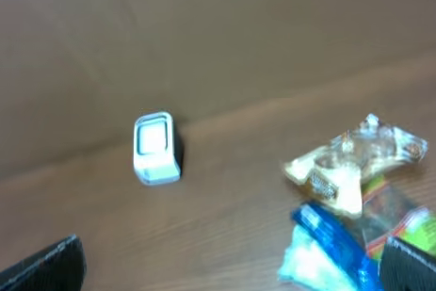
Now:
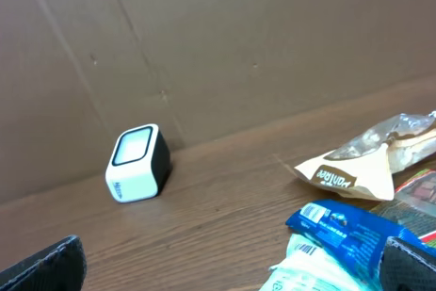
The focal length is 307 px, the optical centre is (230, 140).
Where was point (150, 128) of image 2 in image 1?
[164, 118]
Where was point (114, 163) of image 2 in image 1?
[139, 152]
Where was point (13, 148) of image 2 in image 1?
[25, 129]
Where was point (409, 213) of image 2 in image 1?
[369, 221]
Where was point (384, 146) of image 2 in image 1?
[358, 172]
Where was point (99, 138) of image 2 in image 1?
[108, 117]
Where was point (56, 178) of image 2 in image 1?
[70, 149]
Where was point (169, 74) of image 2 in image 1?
[172, 64]
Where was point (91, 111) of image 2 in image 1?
[99, 96]
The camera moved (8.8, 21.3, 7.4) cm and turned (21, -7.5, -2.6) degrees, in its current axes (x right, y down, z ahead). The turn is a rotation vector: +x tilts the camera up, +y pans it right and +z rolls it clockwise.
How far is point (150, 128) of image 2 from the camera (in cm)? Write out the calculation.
Match in image 1: (164, 118)
Lens distortion: small
Corrected for the turn = (164, 118) rotated by (-21, 7.5, 2.6) degrees = (202, 231)
Parallax in y = 231 − 128 = 103 px
Pixels from centre = 231 − 140 = 91 px
Depth = (focal length × move down − pixels from centre × move ahead) ÷ parallax = (307 × 21.3 − 91 × 7.4) ÷ 103 = (6539.1 − 673.4) ÷ 103 = 5865.7 ÷ 103 = 56.9 cm
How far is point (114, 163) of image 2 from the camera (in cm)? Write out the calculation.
Match in image 1: (139, 152)
Lens distortion: small
Corrected for the turn = (139, 152) rotated by (-21, 7.5, 2.6) degrees = (173, 266)
Parallax in y = 266 − 163 = 103 px
Pixels from centre = 266 − 140 = 126 px
Depth = (focal length × move down − pixels from centre × move ahead) ÷ parallax = (307 × 21.3 − 126 × 7.4) ÷ 103 = (6539.1 − 932.4) ÷ 103 = 5606.7 ÷ 103 = 54.4 cm
